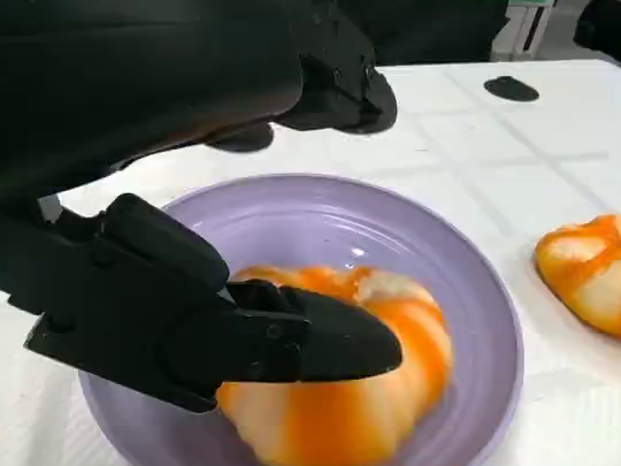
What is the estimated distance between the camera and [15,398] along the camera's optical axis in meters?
0.196

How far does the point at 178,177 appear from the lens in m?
0.333

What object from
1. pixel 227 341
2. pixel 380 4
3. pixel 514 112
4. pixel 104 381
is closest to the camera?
pixel 227 341

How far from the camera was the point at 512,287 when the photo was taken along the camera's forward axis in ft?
0.866

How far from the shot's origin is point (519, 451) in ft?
0.623

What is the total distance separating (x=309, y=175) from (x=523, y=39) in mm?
622

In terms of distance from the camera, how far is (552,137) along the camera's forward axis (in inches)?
16.32

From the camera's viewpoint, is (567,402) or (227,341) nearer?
(227,341)

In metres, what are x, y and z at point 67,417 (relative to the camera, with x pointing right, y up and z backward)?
(-0.103, -0.078, -0.191)

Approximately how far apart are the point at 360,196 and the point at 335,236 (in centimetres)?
3.0

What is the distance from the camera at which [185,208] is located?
0.847 feet

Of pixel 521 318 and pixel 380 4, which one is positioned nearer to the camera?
pixel 521 318

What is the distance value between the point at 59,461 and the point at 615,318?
0.846ft

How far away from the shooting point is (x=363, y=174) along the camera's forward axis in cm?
34.8

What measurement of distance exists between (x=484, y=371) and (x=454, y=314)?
38mm

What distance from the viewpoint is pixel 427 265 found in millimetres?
260

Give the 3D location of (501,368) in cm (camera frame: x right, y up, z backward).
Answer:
(8.3, -5.9, -19.7)
